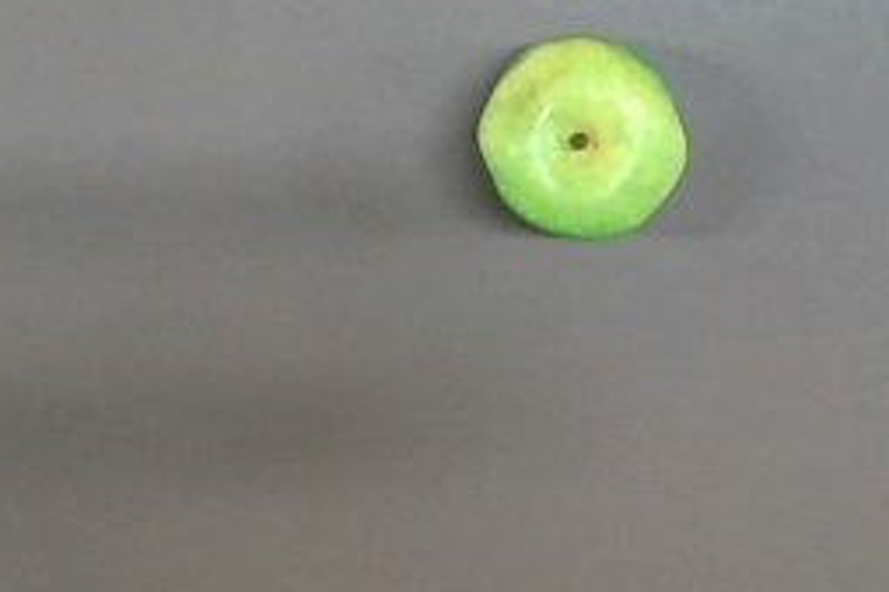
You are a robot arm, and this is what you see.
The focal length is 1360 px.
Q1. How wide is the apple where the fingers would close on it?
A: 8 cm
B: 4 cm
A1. A

